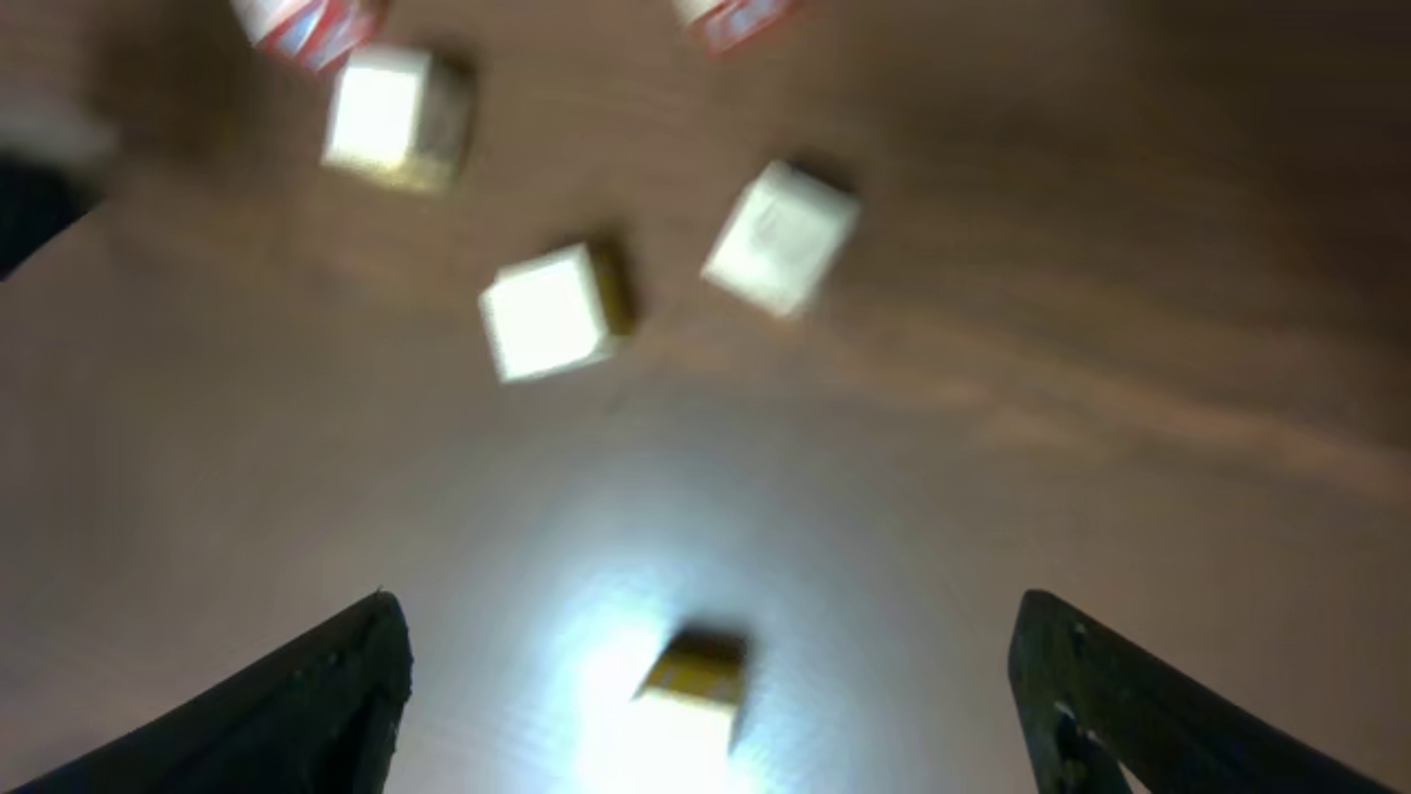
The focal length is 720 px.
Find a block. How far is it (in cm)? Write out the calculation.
Location: (785, 232)
Endpoints: (732, 214), (829, 265)
Span in pixels = √((829 − 732)² + (265 − 214)²) = 110 px
Actual span ≈ 3.2 cm
Depth = focal length × actual span ÷ span in pixels = 720 × 3.2 ÷ 110 = 20.9 cm
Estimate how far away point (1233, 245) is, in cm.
21.0
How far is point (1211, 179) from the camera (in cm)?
21.1
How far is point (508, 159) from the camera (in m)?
0.250
